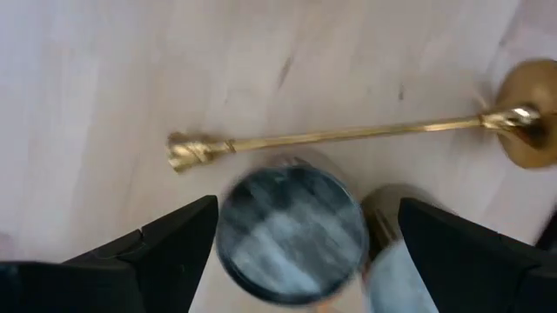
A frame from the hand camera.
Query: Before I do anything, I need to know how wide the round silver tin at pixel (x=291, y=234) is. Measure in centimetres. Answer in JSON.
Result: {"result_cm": 7.7}
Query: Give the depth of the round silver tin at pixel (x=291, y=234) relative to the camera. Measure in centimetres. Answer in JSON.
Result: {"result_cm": 14.6}
